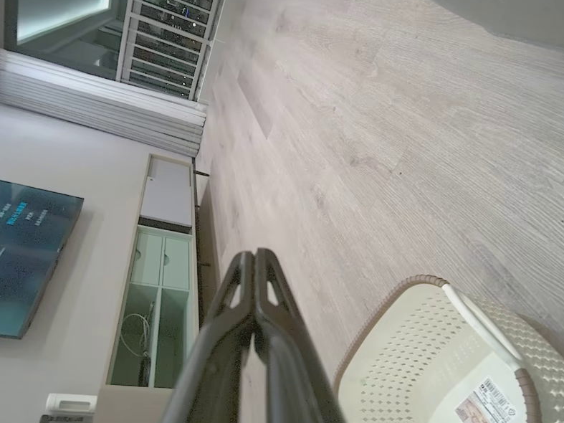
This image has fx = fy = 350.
What depth would a depth sensor at the camera report for point [304, 135]? (Unit: m) Number only.
1.31
What depth would a depth sensor at the camera report for point [474, 112]? (Unit: m) Number only.
0.64
What depth would a depth sensor at the camera report for point [250, 106]? (Unit: m) Number only.
2.15
What depth would a depth sensor at the camera report for point [93, 307]? (Unit: m) Number only.
1.85
